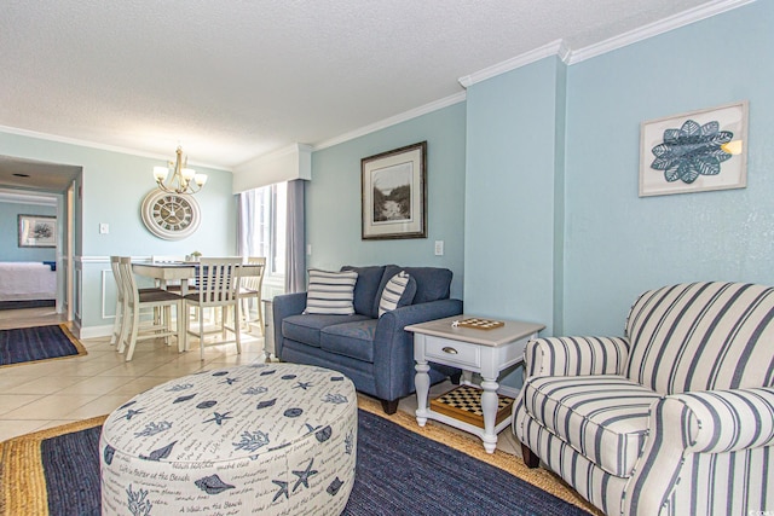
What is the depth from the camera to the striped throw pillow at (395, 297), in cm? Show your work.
Edge pixels: (400, 271), (380, 316)
Real span across the line of sight ~ 37.0 cm
Span in the image = sqrt((400 - 380)**2 + (316 - 271)**2) = 49 px
Focal length ~ 370 px
Depth = focal length * real span / span in the image = 370 * 37.0 / 49 = 279.4 cm
